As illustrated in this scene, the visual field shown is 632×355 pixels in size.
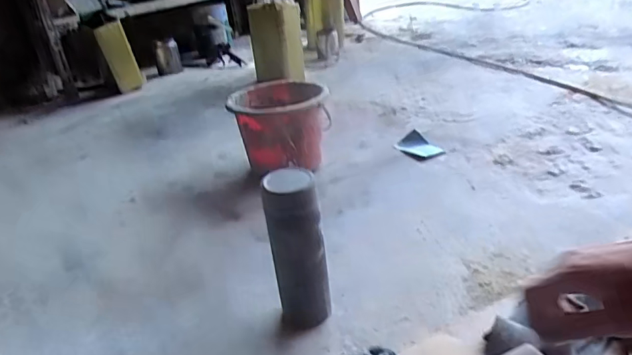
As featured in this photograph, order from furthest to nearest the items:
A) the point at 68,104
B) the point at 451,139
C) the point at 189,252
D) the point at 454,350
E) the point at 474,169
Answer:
the point at 68,104 → the point at 451,139 → the point at 474,169 → the point at 189,252 → the point at 454,350

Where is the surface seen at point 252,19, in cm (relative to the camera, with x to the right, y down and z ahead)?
(-20.7, -51.4, 161.2)

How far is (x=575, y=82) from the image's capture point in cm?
140.1

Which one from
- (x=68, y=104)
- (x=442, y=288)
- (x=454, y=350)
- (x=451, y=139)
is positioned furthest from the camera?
(x=68, y=104)

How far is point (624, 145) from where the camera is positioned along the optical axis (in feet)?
3.41

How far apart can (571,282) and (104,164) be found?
108.5 centimetres

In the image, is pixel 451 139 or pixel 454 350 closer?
pixel 454 350

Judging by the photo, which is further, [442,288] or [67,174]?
[67,174]

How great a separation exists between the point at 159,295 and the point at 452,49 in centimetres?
152.7

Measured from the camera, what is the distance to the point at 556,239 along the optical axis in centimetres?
78.5

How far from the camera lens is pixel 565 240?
0.78 meters

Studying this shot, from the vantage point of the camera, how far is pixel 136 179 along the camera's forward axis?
1105 millimetres

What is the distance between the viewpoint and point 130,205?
3.294ft

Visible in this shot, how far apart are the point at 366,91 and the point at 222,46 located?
2.394ft

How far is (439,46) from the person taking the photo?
75.36 inches

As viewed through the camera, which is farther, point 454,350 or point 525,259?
point 525,259

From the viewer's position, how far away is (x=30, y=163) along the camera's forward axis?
1.26 meters

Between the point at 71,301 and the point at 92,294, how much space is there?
0.03 m

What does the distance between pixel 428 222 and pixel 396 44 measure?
133.4cm

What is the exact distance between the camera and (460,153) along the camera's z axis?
1082 mm

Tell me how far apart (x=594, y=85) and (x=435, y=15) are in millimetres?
1193

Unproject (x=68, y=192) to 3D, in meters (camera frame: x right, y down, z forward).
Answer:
(-0.540, 0.033, 1.080)

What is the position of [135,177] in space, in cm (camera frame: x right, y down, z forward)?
(-40.7, -0.1, 111.6)
